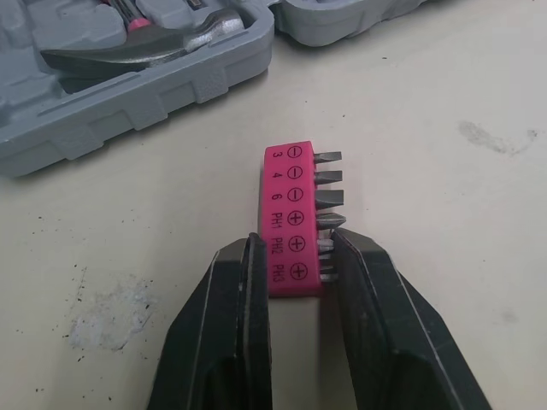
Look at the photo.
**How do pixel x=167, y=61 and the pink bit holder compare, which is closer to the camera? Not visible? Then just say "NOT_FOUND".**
the pink bit holder

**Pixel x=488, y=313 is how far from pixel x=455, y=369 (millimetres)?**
approximately 47 mm

